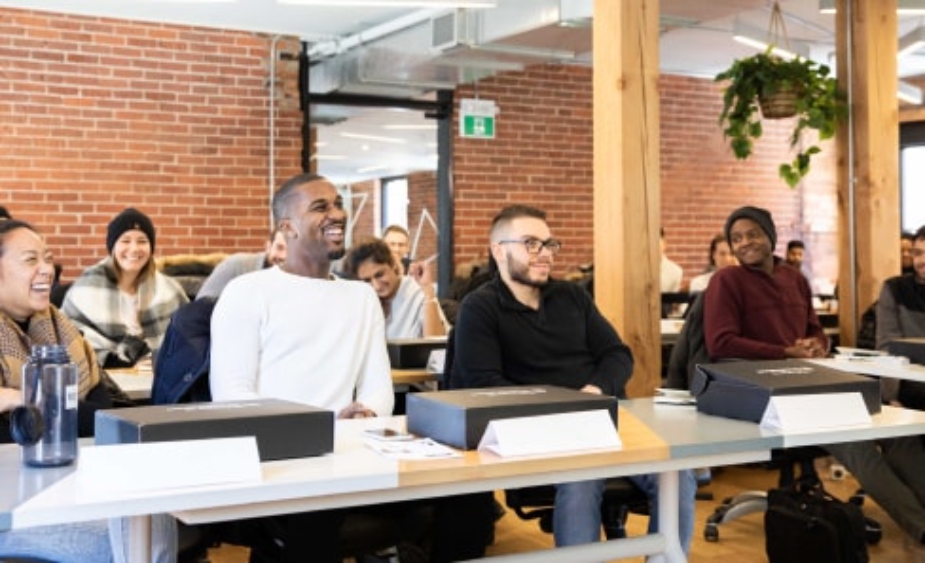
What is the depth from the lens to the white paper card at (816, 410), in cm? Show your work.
Opposite edges: (759, 421), (871, 416)
Real size across the view: about 24.2 cm
Apparent size = sqrt((871 - 759)^2 + (421 - 416)^2) = 112 px
Focal length: about 1110 px
Distance from the camera = focal length * real size / apparent size = 1110 * 24.2 / 112 = 239.8 cm
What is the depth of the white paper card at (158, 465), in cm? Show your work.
Opposite edges: (76, 472), (260, 460)
Real size across the view: about 29.1 cm
Apparent size = sqrt((260 - 76)^2 + (472 - 460)^2) = 184 px
Distance from the camera = focal length * real size / apparent size = 1110 * 29.1 / 184 = 175.5 cm
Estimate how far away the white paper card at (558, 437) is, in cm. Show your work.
Opposite edges: (478, 443), (616, 431)
Real size across the view: about 26.2 cm
Apparent size = sqrt((616 - 478)^2 + (443 - 431)^2) = 139 px
Distance from the camera = focal length * real size / apparent size = 1110 * 26.2 / 139 = 209.2 cm
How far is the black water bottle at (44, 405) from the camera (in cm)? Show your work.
Opposite edges: (45, 344), (43, 467)
Real size across the view: about 22.9 cm
Apparent size = sqrt((45 - 43)^2 + (467 - 344)^2) = 123 px
Distance from the camera = focal length * real size / apparent size = 1110 * 22.9 / 123 = 206.7 cm
